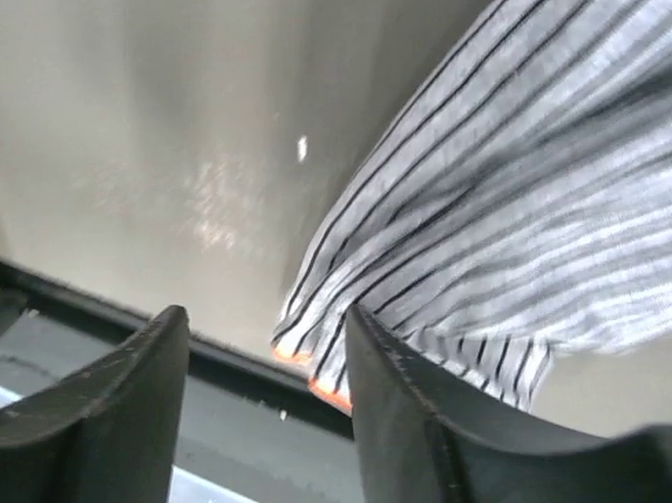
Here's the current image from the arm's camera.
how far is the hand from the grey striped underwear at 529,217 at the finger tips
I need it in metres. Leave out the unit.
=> 0.071
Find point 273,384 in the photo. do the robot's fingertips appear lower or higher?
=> higher
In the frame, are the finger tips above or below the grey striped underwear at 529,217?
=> below
